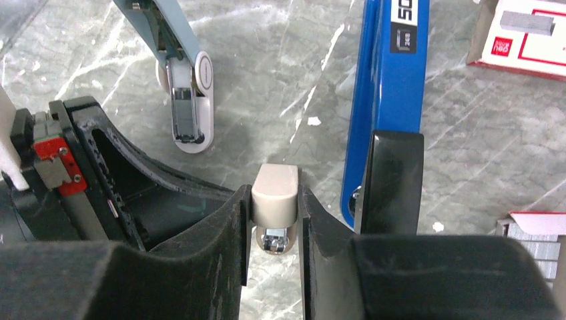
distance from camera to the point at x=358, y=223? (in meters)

approx. 0.151 meters

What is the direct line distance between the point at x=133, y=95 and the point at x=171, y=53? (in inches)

approx. 2.2 inches

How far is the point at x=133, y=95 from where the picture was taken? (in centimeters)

approx. 20.6 centimeters

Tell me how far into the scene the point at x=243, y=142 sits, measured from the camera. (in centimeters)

approx. 20.3 centimeters

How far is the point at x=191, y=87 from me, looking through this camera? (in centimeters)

approx. 18.0 centimeters

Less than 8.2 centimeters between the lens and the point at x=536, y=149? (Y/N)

N

